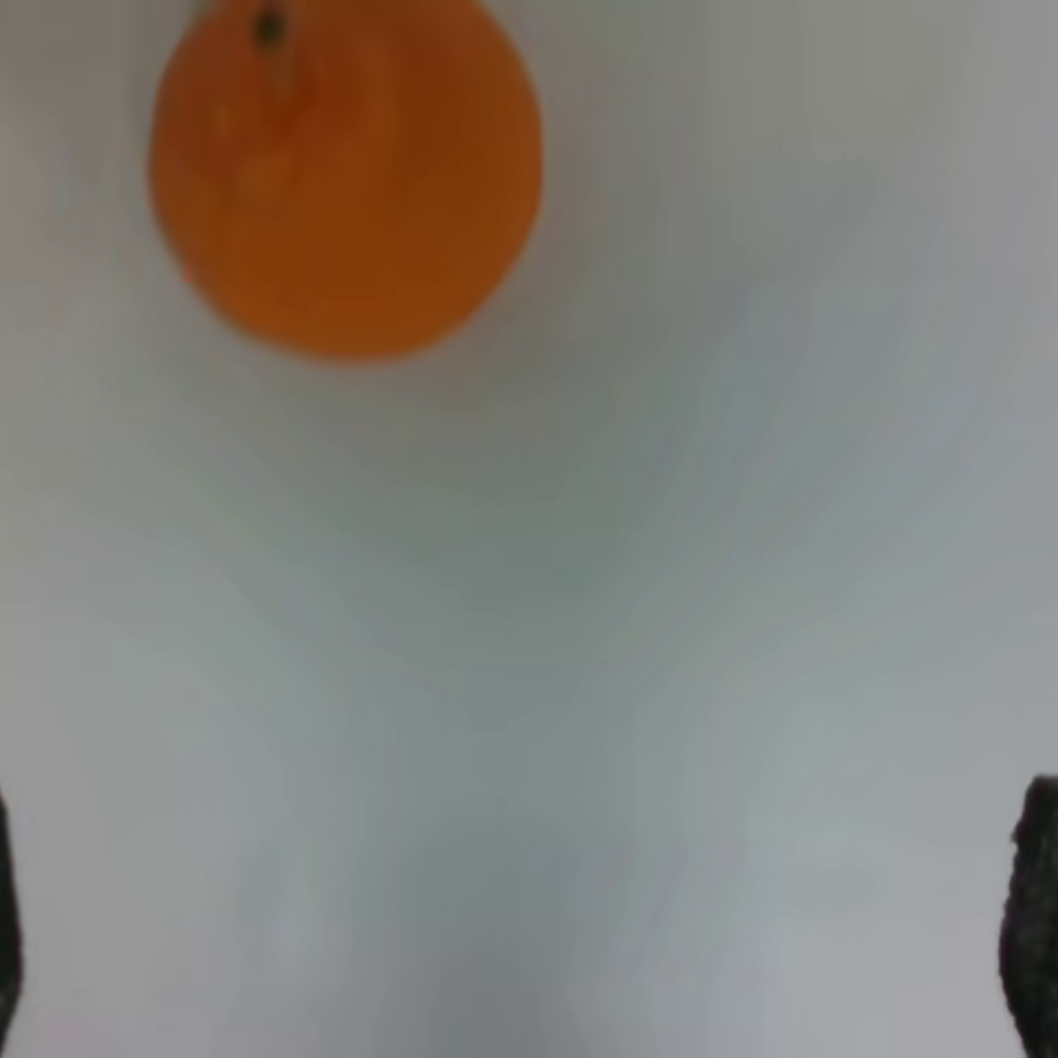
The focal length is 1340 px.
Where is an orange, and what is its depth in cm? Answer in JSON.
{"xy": [347, 177], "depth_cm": 29.4}
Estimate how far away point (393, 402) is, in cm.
33.9
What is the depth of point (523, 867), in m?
0.347
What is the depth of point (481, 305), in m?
0.330
